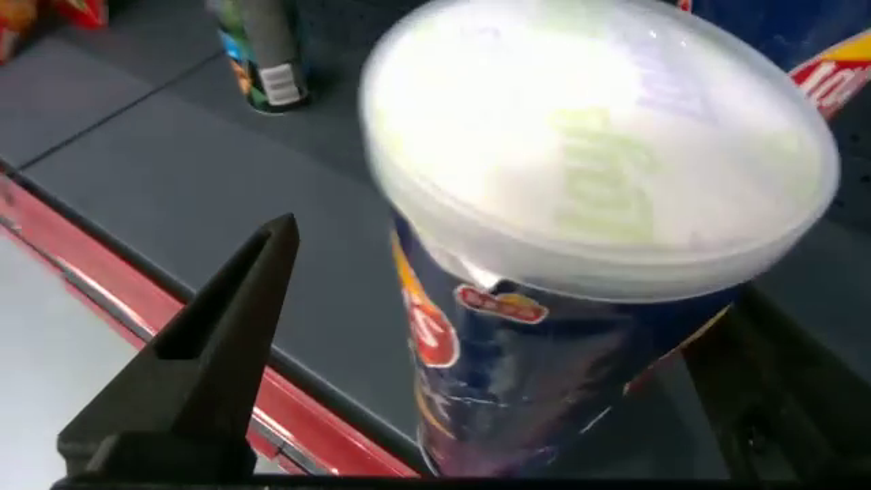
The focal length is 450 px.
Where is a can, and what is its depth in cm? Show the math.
Location: (259, 22)
Edge pixels: (229, 59), (302, 49)
Apparent size = √((302 - 229)² + (59 - 49)²) = 74 px
True size ≈ 5.8 cm
Depth = focal length · true size / apparent size = 450 · 5.8 / 74 = 35.3 cm
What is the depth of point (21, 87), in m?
0.441
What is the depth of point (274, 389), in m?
0.260
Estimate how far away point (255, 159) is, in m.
0.371
